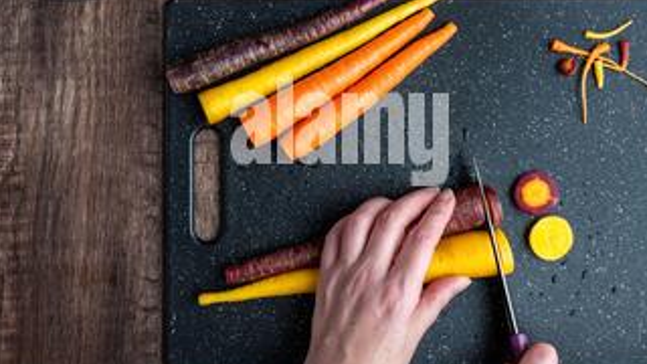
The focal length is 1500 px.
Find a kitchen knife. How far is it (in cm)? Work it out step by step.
Pixel: (506, 294)
Edges: (474, 158), (518, 360)
Size in the image = √((518 − 474)² + (360 − 158)²) = 207 px
True size ≈ 15.2 cm
Distance = focal length × true size ÷ size in the image = 1500 × 15.2 ÷ 207 = 110.1 cm
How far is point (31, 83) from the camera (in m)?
1.132
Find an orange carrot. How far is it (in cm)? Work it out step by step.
Pixel: (328, 83)
Edges: (247, 134), (433, 15)
Size in the image = √((433 − 247)² + (134 − 15)²) = 221 px
True size ≈ 16.3 cm
Distance = focal length × true size ÷ size in the image = 1500 × 16.3 ÷ 221 = 110.6 cm
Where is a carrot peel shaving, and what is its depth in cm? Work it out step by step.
Pixel: (587, 73)
Edges: (585, 122), (601, 43)
Size in the image = √((601 − 585)² + (122 − 43)²) = 81 px
True size ≈ 6.0 cm
Distance = focal length × true size ÷ size in the image = 1500 × 6.0 ÷ 81 = 111.1 cm
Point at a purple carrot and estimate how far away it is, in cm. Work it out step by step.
Pixel: (314, 247)
Edges: (225, 278), (500, 203)
Size in the image = √((500 − 225)² + (278 − 203)²) = 285 px
True size ≈ 21.2 cm
Distance = focal length × true size ÷ size in the image = 1500 × 21.2 ÷ 285 = 111.6 cm
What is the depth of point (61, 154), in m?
1.134
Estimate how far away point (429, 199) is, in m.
1.110
